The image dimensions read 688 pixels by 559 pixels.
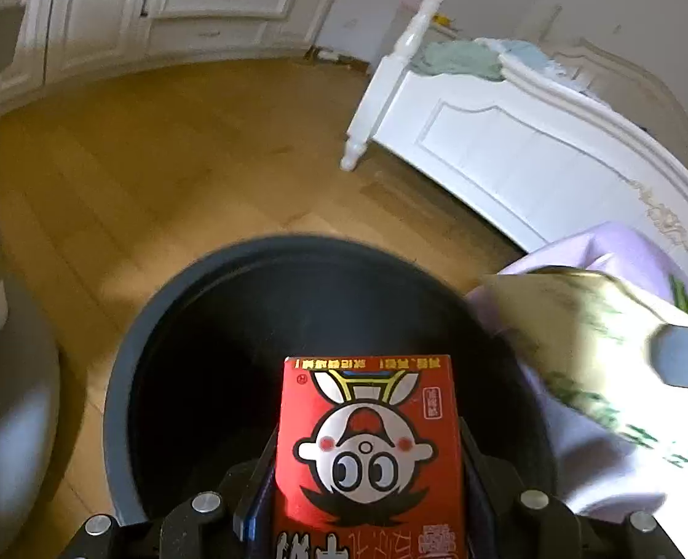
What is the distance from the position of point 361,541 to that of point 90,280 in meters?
0.734

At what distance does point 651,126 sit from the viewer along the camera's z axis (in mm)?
1836

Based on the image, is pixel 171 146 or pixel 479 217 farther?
pixel 479 217

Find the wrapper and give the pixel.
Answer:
(613, 369)

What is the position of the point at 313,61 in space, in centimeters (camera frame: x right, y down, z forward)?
(-21.2, -141.4, 213.7)

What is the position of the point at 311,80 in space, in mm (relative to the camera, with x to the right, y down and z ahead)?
(-186, -1068, 1812)

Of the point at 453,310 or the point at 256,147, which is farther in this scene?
the point at 256,147

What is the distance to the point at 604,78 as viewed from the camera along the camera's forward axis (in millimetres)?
1898

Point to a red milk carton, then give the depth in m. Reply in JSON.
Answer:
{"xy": [371, 498], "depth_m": 0.079}

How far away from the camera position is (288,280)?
24.6 centimetres

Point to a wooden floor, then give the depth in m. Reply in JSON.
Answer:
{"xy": [183, 172], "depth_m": 0.936}

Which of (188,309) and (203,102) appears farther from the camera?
(203,102)

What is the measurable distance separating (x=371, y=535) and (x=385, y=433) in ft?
0.087

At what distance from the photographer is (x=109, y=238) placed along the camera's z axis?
697 mm

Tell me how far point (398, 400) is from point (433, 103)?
43.20 inches

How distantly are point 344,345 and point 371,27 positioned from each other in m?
2.567

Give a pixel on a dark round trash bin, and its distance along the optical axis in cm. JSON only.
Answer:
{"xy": [183, 332], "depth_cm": 19.2}

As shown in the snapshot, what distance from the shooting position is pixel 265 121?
129.1 centimetres

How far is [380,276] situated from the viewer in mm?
258

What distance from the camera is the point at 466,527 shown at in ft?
0.242

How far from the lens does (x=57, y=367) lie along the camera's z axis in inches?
16.88
